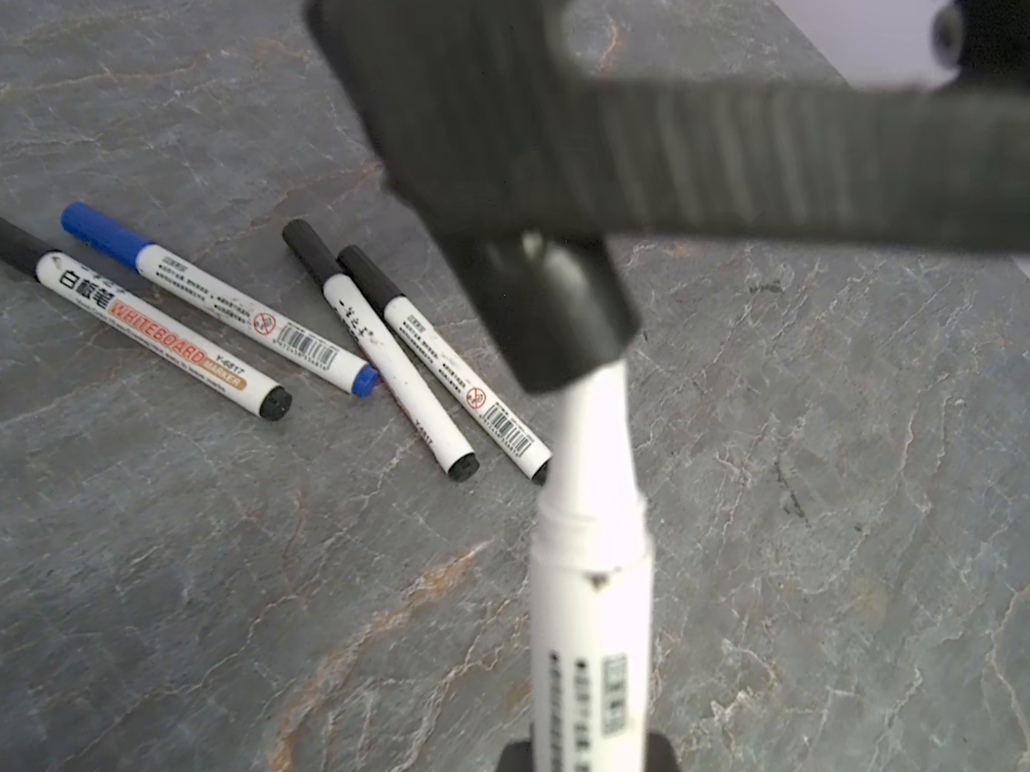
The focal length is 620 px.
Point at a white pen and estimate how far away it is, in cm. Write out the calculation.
Pixel: (436, 427)
Edges: (293, 221), (469, 476)
Size in pixels = √((469 − 293)² + (476 − 221)²) = 310 px
True size ≈ 14.0 cm
Depth = focal length × true size / size in pixels = 620 × 14.0 / 310 = 28.0 cm
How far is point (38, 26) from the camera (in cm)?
30.2
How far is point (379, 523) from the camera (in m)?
0.243
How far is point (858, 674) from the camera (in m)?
0.279
